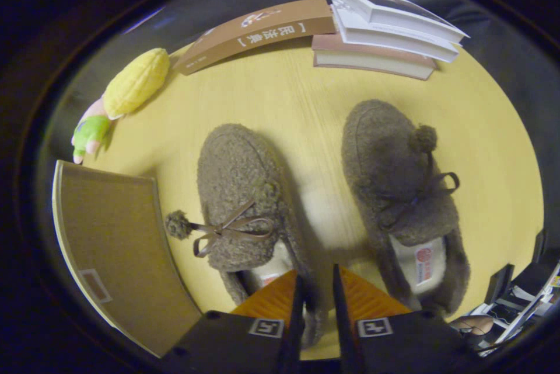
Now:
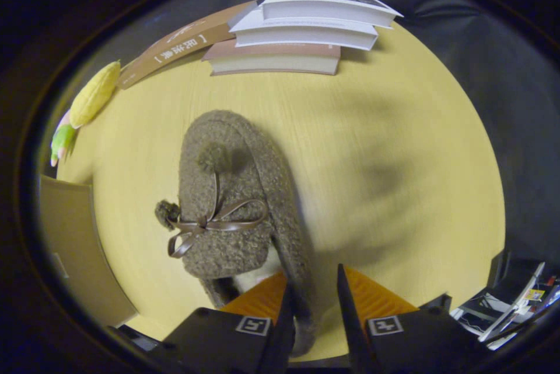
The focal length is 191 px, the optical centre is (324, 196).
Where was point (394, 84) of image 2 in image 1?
[462, 91]
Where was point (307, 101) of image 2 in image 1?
[413, 101]
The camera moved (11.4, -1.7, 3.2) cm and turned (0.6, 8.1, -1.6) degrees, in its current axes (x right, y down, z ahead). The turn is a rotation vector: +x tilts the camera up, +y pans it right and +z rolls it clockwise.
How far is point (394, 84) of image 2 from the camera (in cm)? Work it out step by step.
Same point in image 1: (462, 91)
Lens distortion: too large to triangulate
Estimated depth: about 21.7 cm
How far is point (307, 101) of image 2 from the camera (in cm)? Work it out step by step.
Same point in image 1: (413, 101)
Lens distortion: too large to triangulate
Estimated depth: about 19.3 cm
